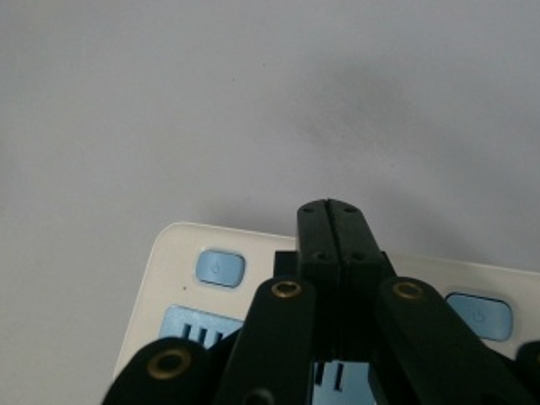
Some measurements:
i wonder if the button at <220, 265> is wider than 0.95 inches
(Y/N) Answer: N
